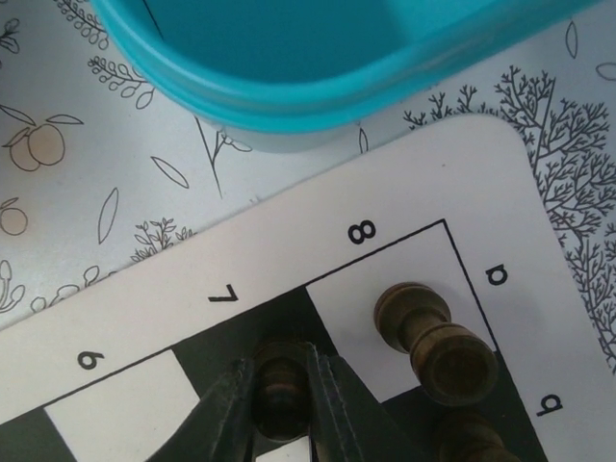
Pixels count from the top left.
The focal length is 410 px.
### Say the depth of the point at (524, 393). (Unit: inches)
Looks like 4.3 inches.

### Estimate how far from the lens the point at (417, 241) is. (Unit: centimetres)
Close to 10.1 centimetres.

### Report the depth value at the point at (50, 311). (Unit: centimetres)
Its depth is about 9.6 centimetres.

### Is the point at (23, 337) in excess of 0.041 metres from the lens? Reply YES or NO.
YES

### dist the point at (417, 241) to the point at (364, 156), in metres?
About 0.024 metres, straight-line.

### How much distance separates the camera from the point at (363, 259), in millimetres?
The point at (363, 259) sits about 101 millimetres away.

